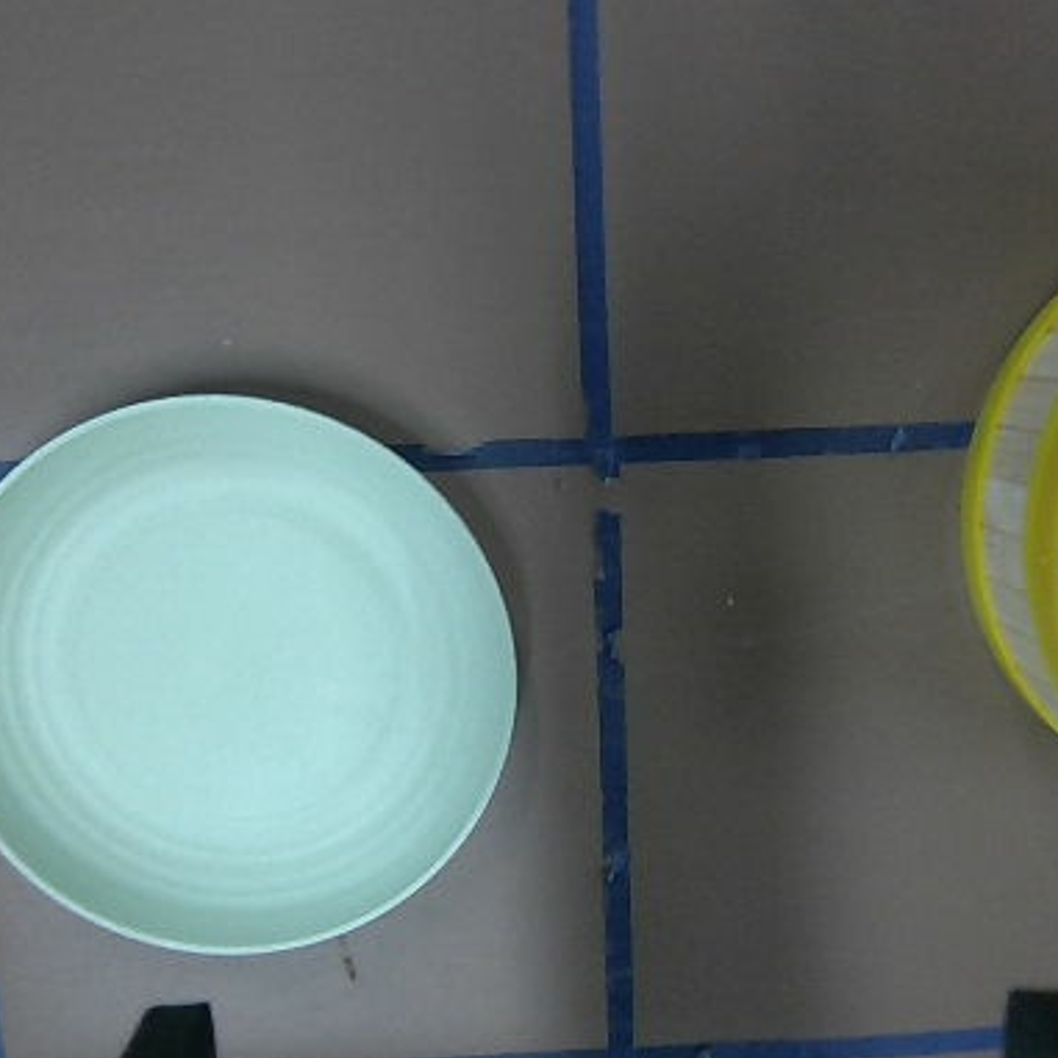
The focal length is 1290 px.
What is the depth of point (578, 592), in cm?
47.1
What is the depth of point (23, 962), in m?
0.487
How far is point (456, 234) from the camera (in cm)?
44.7
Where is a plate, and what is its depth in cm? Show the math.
Location: (226, 676)
Opposite edges: (222, 398), (222, 951)
Size in pixels = 951 - 398 = 553 px
Physical size: about 19.9 cm
Depth = focal length * physical size / size in pixels = 1290 * 19.9 / 553 = 46.4 cm
